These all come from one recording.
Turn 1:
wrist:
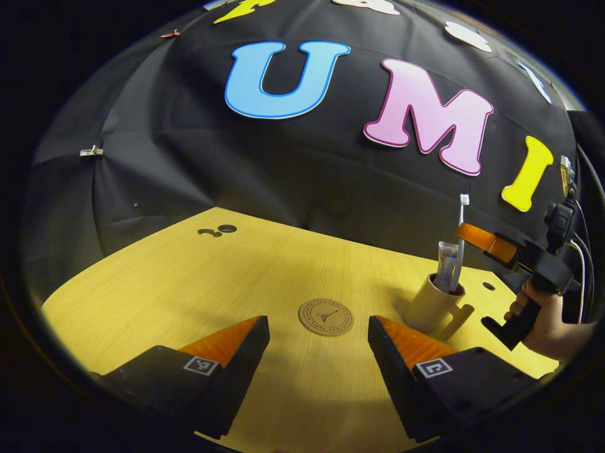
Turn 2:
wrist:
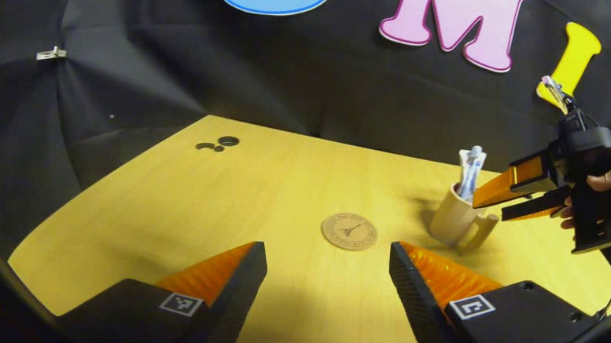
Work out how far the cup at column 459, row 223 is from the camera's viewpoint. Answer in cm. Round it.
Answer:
32 cm
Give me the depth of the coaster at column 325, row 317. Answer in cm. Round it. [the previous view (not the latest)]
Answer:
28 cm
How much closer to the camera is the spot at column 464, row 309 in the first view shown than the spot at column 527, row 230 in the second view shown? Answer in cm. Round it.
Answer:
20 cm
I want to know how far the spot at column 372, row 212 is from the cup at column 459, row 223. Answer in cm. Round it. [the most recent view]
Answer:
15 cm
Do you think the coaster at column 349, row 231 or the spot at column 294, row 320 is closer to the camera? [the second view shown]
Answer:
the spot at column 294, row 320
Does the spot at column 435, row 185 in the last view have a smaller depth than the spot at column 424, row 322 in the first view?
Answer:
nope
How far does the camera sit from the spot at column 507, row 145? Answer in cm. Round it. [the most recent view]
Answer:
56 cm
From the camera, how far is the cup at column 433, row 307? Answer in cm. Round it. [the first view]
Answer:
23 cm
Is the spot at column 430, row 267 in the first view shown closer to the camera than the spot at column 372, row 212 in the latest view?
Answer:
nope
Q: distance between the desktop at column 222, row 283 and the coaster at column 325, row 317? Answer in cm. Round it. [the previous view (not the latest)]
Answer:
18 cm
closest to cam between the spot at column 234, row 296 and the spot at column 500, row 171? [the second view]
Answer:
the spot at column 234, row 296
